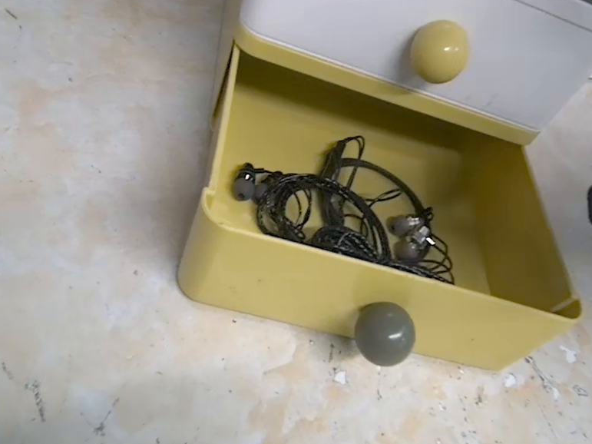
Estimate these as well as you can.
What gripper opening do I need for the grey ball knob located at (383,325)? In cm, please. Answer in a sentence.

The real-world width of the grey ball knob located at (383,325) is close to 2.8 centimeters.

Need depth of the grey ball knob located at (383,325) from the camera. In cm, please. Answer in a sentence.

The grey ball knob located at (383,325) is at a depth of 23.8 centimeters.

